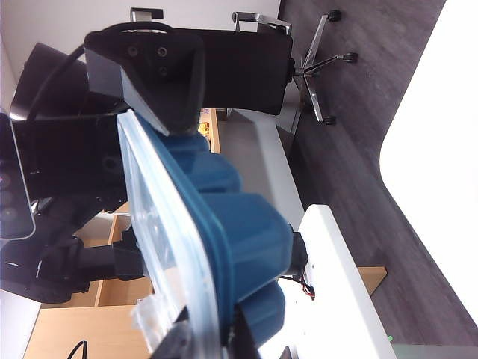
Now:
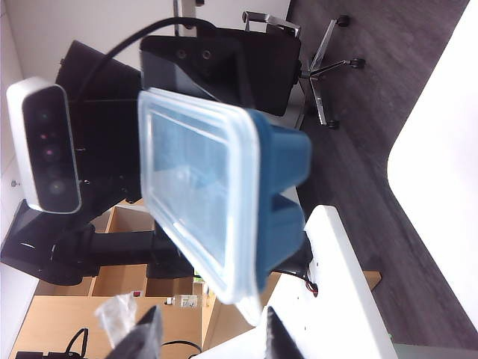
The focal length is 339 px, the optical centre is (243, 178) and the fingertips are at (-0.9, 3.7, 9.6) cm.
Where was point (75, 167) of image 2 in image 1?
[26, 193]
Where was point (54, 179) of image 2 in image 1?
[5, 205]
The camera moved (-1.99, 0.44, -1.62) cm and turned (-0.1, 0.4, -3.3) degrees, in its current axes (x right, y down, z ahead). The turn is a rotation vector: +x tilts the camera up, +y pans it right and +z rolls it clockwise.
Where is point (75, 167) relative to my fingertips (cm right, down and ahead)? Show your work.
Same point in image 1: (26, 193)
Lens distortion: small
Corrected for the turn = (26, 193) rotated by (0.1, -0.4, 3.3) degrees = (22, 180)
Disparity in x = 22 - 75 = -53 px
Pixels from centre = 22 - 243 = -221 px
Depth = (focal length × move right - pixels from centre × move ahead) / disparity = (339 × (-1.99) - (-221) × (-1.62)) / (-53) = (-674.61 - 358.02) / (-53) = -1032.63 / (-53) = 19.5 cm
Right of the camera = (x - centre x) × depth / focal length = (75 - 243) × 19.5 / 339 = -9.7 cm
Down from the camera = (y - centre y) × depth / focal length = (167 - 178) × 19.5 / 339 = -0.6 cm
From the fingertips = (right, down, depth) - fingertips = (-9.7, -0.6, 19.5) - (-0.9, 3.7, 9.6) = (-8.8, -4.3, 9.9) cm
Between the fingers? no
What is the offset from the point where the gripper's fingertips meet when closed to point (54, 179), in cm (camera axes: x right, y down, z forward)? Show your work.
Same point in image 1: (5, 205)
Lens distortion: small
Corrected for the turn = (5, 205) rotated by (0.1, -0.4, 3.3) degrees = (0, 191)
Disparity in x = 0 - 54 = -54 px
Pixels from centre = 0 - 243 = -243 px
Depth = (focal length × move right - pixels from centre × move ahead) / disparity = (339 × (-1.99) - (-243) × (-1.62)) / (-54) = (-674.61 - 393.66) / (-54) = -1068.27 / (-54) = 19.8 cm
Right of the camera = (x - centre x) × depth / focal length = (54 - 243) × 19.8 / 339 = -11.0 cm
Down from the camera = (y - centre y) × depth / focal length = (179 - 178) × 19.8 / 339 = 0.1 cm
From the fingertips = (right, down, depth) - fingertips = (-11.0, 0.1, 19.8) - (-0.9, 3.7, 9.6) = (-10.1, -3.6, 10.2) cm
Between the fingers? no
